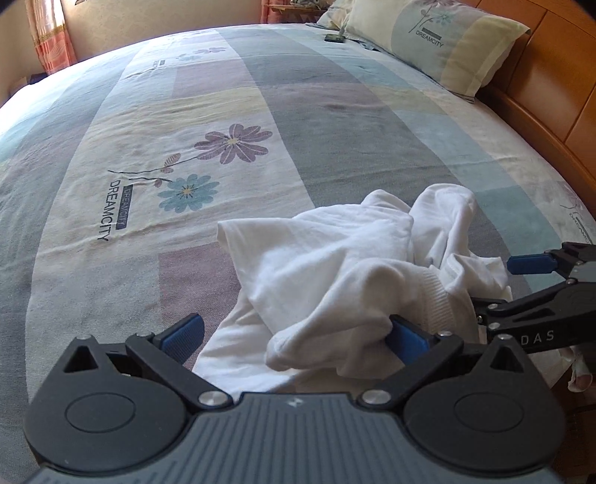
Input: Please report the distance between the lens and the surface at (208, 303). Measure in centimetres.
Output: The surface at (208, 303) sits about 22.4 centimetres away.
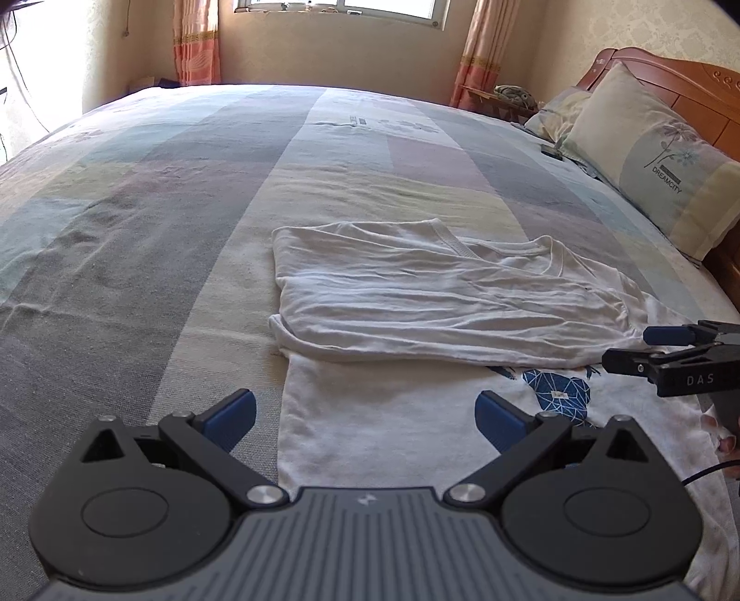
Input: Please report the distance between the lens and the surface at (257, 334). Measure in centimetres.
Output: The surface at (257, 334) sits about 23.3 centimetres away.
